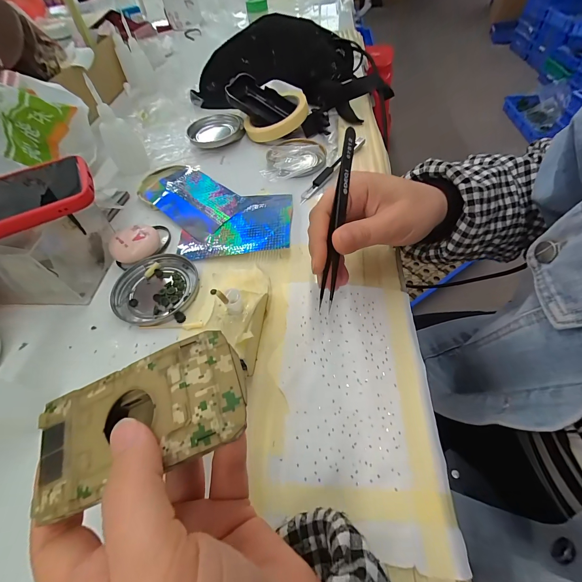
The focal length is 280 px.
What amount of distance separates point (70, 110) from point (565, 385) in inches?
21.88

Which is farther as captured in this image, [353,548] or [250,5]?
[250,5]

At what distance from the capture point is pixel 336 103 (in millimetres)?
450

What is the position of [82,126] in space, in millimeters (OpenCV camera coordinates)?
(-269, -212, 367)

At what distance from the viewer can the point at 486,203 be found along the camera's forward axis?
0.23m

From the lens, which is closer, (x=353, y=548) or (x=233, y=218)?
(x=353, y=548)

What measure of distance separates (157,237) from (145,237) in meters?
0.01

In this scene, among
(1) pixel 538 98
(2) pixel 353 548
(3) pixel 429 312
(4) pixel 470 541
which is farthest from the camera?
(1) pixel 538 98

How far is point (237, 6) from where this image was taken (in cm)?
120.1

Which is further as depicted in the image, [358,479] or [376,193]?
[376,193]

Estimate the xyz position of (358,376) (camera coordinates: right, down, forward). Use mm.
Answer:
(50, 64, 214)

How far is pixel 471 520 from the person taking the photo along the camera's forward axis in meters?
0.25

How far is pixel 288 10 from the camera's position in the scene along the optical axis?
1.10m

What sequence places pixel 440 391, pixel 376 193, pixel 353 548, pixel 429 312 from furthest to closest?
pixel 429 312 > pixel 440 391 > pixel 376 193 > pixel 353 548

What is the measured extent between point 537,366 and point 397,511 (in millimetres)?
149

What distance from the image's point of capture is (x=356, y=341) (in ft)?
0.75

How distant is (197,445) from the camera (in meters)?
0.11

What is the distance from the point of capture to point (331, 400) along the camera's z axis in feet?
0.67

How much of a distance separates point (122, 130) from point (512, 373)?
0.51m

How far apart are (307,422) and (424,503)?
3.17 inches

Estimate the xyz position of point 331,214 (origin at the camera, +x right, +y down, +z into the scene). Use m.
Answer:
(0.029, -0.055, 0.205)

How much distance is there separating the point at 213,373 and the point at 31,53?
23.58 inches

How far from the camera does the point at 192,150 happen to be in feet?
1.36
